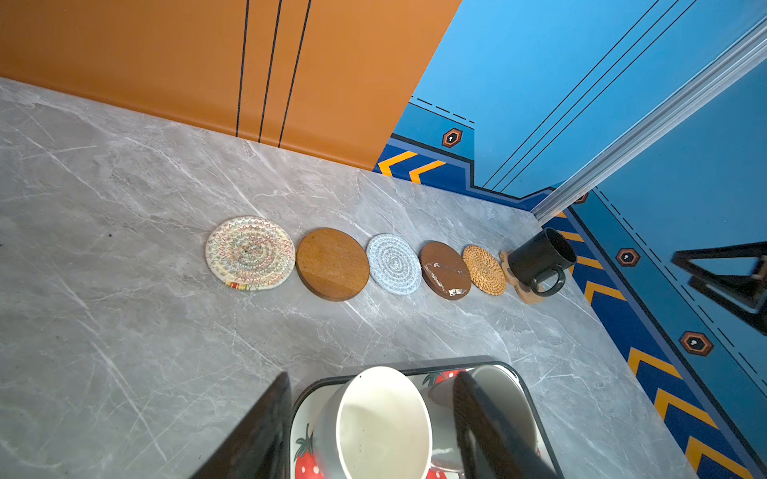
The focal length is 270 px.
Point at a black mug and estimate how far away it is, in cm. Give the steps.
Pixel: (544, 256)
Edges: (520, 281), (571, 246)
Apparent size = √((571 − 520)² + (281 − 246)²) = 62 px
True size ≈ 12.5 cm
Depth = focal length × true size / apparent size = 270 × 12.5 / 62 = 54.4 cm
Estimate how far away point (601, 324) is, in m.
0.637
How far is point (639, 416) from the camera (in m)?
0.514
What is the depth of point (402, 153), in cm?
59.0
